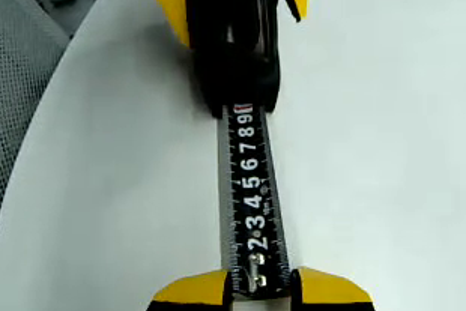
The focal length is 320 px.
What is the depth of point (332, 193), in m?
0.15
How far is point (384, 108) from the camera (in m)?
0.19
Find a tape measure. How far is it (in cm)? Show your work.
Location: (253, 230)
Opposite edges: (221, 206), (276, 197)
Apparent span = √((276 - 221)² + (206 - 197)²) = 56 px
Physical span ≈ 2.5 cm
Distance = focal length · physical span / apparent span = 320 · 2.5 / 56 = 14.3 cm
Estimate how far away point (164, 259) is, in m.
0.13
